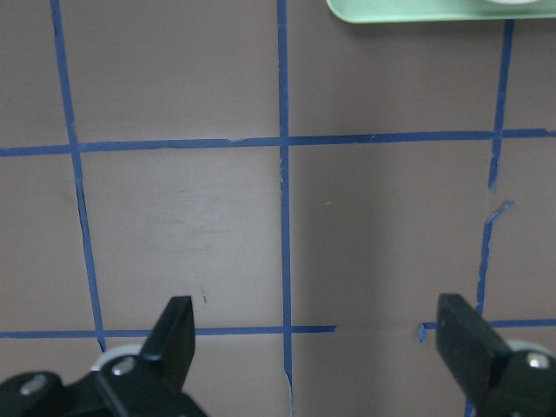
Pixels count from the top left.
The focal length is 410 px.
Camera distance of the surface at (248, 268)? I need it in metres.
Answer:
0.491 metres.
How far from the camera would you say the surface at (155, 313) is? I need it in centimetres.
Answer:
50.6 centimetres.
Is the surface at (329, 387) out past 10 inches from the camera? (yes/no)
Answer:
Yes.
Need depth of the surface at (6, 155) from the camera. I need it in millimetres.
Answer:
459 millimetres.
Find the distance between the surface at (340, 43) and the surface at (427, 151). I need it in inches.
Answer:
6.0 inches.
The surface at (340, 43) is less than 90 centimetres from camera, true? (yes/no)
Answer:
Yes.
